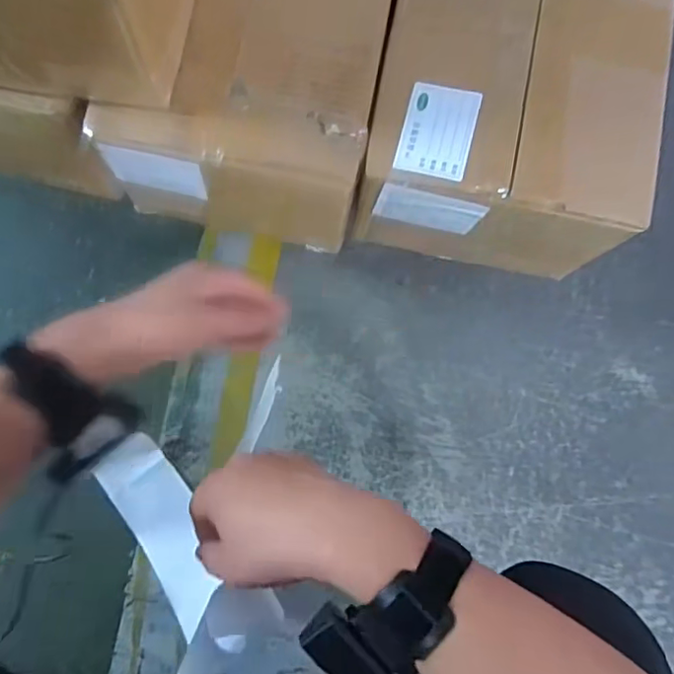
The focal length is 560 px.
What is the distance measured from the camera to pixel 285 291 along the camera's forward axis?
69.8cm

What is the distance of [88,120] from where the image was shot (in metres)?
0.403

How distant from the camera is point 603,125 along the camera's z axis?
1.399 ft

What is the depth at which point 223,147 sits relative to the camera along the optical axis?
402mm

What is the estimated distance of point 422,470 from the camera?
68.5cm

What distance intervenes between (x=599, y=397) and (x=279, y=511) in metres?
0.536

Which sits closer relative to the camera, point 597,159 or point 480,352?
point 597,159

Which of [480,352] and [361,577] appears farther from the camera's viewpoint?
[480,352]

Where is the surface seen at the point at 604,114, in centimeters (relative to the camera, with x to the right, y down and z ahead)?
(19.1, -16.0, 42.7)

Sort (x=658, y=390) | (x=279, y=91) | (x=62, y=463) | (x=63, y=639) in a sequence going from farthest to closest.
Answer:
(x=658, y=390) → (x=63, y=639) → (x=279, y=91) → (x=62, y=463)

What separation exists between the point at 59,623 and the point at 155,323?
1.487 ft

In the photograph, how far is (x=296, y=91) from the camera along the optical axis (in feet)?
1.364

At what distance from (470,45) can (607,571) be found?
586 millimetres

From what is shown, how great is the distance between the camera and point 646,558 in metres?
0.681

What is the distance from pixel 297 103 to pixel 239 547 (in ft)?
1.019

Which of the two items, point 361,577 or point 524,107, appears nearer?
point 361,577

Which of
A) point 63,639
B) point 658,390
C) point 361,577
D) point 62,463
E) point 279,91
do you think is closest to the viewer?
point 361,577

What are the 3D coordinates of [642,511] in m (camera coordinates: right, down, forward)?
(0.358, 0.208, 0.694)

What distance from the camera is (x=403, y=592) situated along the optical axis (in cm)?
29.0

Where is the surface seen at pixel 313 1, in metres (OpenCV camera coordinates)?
(-0.020, -0.253, 0.428)

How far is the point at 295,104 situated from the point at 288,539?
30.3cm

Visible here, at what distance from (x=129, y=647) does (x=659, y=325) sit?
29.25 inches

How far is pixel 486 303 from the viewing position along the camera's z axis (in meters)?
0.719
